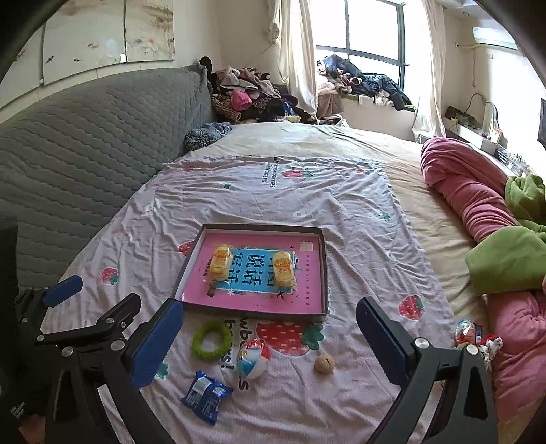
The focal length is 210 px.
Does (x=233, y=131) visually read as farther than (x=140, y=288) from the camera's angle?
Yes

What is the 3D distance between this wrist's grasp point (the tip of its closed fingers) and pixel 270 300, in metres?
0.277

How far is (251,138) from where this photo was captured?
116.7cm

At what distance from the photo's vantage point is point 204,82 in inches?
49.42

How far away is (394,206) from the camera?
0.580 meters

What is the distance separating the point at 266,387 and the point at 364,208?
531 millimetres

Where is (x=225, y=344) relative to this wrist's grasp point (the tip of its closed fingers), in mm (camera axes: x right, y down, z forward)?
(-79, 142, 188)

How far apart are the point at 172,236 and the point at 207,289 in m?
0.213

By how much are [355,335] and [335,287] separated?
0.367 ft

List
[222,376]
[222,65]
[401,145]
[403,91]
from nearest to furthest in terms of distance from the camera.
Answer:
[222,376] → [401,145] → [222,65] → [403,91]

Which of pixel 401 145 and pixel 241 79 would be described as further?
pixel 241 79

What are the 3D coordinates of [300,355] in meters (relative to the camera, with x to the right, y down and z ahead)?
(0.050, 0.194, 0.311)

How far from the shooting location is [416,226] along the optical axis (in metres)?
0.529

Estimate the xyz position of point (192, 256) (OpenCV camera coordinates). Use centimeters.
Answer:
(-18.4, 4.1, 46.6)

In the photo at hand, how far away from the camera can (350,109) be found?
6.939 feet

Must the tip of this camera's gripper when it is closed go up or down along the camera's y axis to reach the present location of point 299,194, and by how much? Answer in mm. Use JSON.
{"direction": "up", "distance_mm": 175}

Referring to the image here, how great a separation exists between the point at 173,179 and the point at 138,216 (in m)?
0.232

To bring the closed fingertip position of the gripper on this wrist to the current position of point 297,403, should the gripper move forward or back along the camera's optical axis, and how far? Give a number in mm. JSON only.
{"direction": "forward", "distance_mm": 112}

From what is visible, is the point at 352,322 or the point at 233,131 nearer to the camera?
the point at 352,322

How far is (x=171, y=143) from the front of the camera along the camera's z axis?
3.289ft

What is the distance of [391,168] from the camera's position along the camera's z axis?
81.9 centimetres

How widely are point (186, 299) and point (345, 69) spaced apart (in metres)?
3.066

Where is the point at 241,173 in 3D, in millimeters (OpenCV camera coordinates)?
(-113, -246, 759)

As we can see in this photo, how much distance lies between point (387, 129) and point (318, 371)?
9.515 ft

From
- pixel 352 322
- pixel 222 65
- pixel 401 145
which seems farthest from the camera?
pixel 222 65

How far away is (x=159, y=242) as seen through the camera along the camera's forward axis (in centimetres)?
52.0

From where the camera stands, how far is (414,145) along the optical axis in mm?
1166
